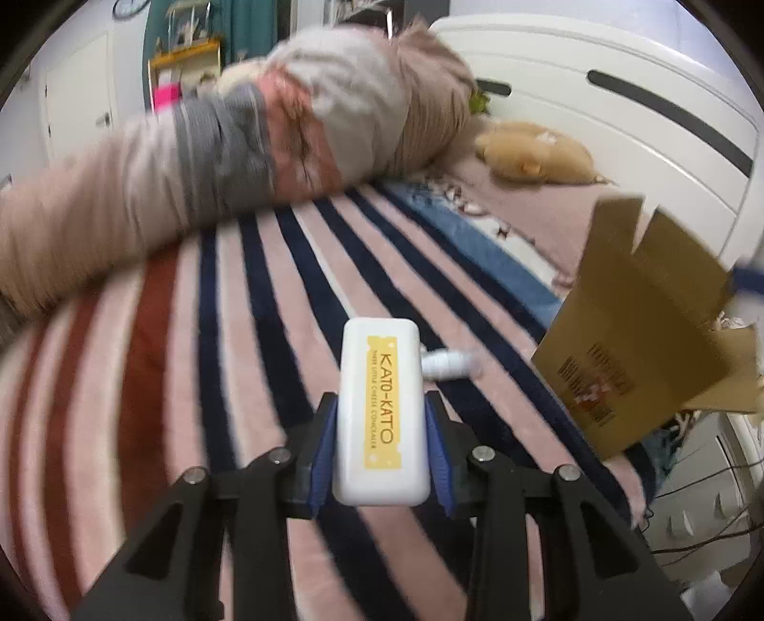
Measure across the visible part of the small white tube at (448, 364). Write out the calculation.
Actual size ≈ 2.5 cm
Opposite edges: (447, 349), (450, 379)
Size in pixels = √((450 - 447)² + (379 - 349)²) = 30 px
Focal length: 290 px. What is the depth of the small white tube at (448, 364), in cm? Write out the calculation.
Distance = focal length · actual size / size in pixels = 290 · 2.5 / 30 = 24.2 cm
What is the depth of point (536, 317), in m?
0.317
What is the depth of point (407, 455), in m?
0.096
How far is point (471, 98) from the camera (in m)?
0.531
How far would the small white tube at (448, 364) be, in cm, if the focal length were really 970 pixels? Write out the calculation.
Distance = focal length · actual size / size in pixels = 970 · 2.5 / 30 = 80.8 cm
